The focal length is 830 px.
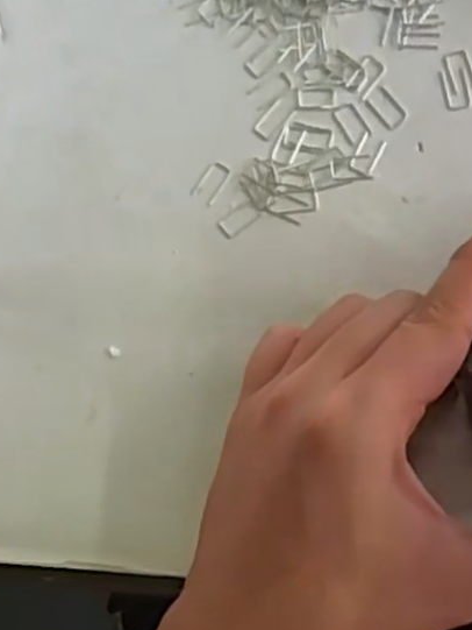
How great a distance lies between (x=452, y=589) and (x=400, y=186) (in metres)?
0.146

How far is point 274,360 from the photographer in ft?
0.905

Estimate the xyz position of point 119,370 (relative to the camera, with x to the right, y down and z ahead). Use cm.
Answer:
(-4.3, 2.1, 30.8)

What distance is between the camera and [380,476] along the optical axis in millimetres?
222

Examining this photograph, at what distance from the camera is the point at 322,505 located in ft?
0.732

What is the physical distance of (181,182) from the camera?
1.039 feet

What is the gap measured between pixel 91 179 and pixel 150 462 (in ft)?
0.358

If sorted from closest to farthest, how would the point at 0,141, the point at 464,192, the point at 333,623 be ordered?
the point at 333,623 < the point at 464,192 < the point at 0,141

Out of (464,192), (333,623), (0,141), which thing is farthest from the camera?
(0,141)

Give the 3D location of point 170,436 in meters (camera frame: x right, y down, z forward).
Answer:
(-0.024, 0.044, 0.300)

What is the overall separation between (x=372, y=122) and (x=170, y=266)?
9.2cm

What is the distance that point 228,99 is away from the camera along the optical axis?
0.320m

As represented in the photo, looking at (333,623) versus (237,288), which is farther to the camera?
(237,288)

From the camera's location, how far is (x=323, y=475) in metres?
0.224

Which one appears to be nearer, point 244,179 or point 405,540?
point 405,540

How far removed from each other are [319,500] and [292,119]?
0.501ft

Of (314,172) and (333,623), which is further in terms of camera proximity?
(314,172)

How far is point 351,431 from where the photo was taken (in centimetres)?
22.1

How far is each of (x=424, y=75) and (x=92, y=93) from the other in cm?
12.7

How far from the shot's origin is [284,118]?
315 mm

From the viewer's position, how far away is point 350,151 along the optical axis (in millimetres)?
308

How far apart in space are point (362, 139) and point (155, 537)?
0.536 ft

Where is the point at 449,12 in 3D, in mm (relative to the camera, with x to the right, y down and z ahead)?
(79, -112, 310)
